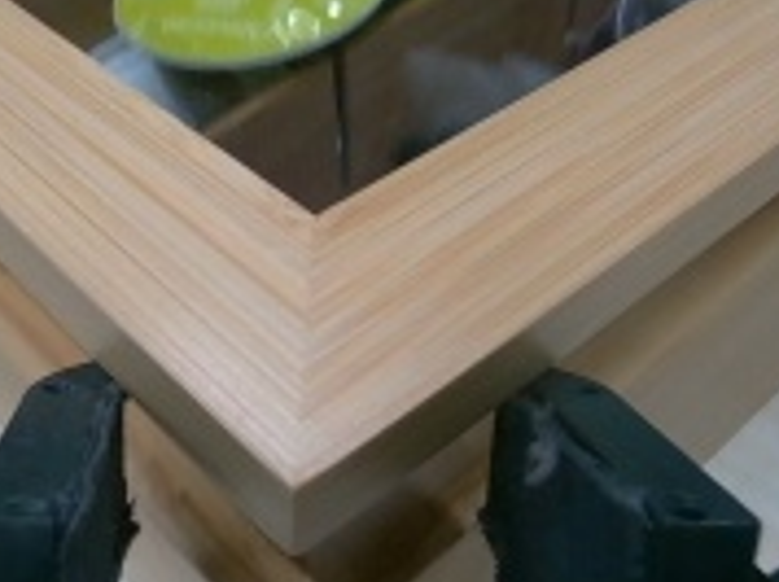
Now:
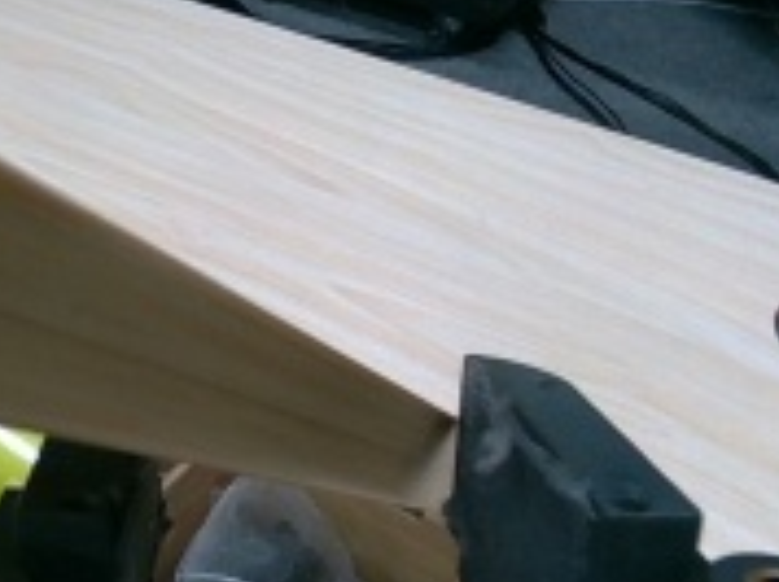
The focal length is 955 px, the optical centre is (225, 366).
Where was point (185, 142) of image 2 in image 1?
out of view
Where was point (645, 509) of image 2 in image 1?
on the gripper
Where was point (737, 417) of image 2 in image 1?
out of view
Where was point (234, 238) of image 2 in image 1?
out of view
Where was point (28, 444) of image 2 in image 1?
out of view
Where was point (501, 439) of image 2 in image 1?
on the gripper
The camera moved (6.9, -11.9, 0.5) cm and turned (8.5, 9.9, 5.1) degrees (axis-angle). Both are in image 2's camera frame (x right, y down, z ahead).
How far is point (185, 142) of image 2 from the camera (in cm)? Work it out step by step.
Same point in image 1: out of view, so can't triangulate
Depth ~ 46.8 cm
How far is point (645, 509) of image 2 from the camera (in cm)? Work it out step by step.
Same point in image 1: it moves with the camera, so can't triangulate
Depth ~ 7.2 cm
